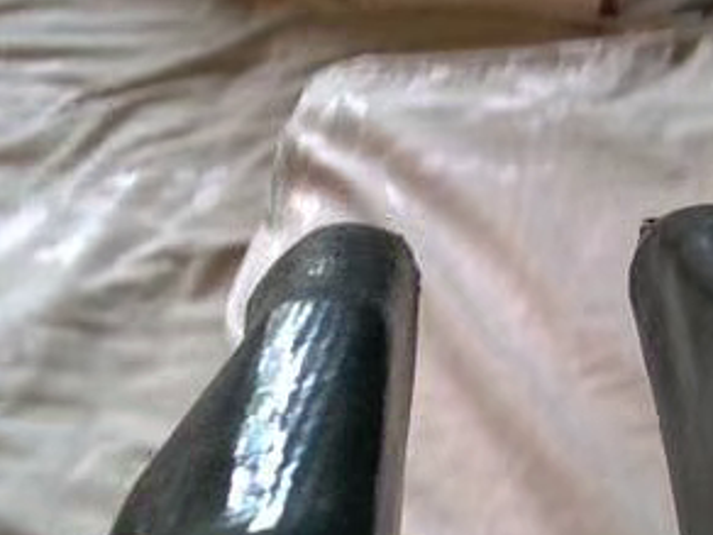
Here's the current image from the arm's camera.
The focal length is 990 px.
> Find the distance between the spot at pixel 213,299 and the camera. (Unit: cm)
61.2
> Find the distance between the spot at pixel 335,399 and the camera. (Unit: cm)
6.5
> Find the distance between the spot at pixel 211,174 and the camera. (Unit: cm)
70.8
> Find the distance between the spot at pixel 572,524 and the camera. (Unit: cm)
29.8
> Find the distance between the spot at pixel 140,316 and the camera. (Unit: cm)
61.4
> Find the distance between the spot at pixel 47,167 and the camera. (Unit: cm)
76.0
